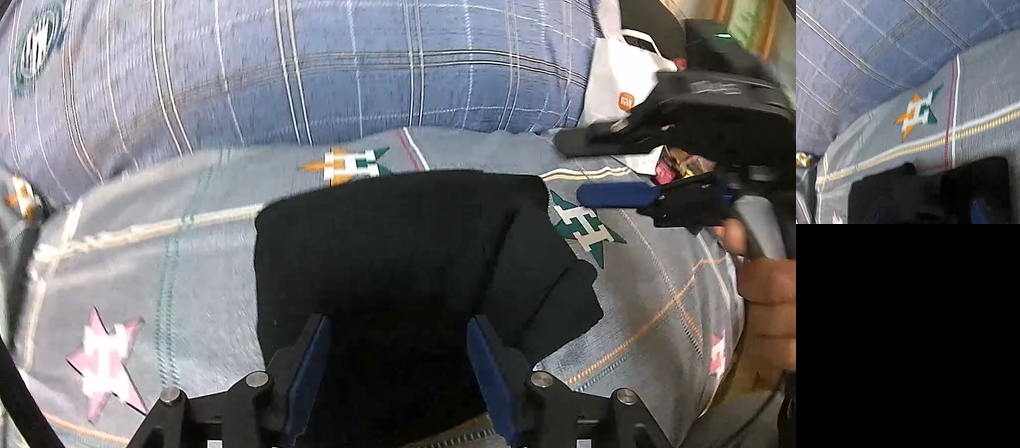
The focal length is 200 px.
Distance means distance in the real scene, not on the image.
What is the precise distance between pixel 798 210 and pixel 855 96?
43.7 centimetres

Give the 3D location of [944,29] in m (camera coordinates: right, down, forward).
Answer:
(0.055, -0.135, 0.293)

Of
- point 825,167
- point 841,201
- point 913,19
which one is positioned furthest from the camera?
point 825,167

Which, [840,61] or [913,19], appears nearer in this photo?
[913,19]

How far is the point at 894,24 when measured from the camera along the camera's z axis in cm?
30.1

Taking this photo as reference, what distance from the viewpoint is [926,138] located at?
0.272 metres

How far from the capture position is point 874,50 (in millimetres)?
340

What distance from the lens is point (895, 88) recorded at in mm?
402

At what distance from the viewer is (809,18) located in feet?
1.041

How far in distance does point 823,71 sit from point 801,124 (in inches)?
8.72

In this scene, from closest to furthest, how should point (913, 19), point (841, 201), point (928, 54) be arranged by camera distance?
point (913, 19)
point (928, 54)
point (841, 201)

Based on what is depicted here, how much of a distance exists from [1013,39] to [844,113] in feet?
1.301

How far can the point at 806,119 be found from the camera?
51.0cm

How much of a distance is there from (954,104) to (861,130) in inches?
10.05

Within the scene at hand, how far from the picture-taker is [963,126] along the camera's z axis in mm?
231

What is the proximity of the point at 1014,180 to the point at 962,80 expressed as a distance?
16.8 centimetres

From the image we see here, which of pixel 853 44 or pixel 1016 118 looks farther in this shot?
pixel 853 44

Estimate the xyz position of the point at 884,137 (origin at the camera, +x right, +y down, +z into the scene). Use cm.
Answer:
(-4.3, 4.7, 36.0)

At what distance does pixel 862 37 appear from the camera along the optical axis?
1.073 ft

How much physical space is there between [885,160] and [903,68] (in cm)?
17.0

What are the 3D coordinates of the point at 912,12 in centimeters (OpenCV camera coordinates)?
(0.4, -15.9, 28.1)

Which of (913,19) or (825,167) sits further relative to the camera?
(825,167)

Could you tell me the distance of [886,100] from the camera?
42.8 centimetres
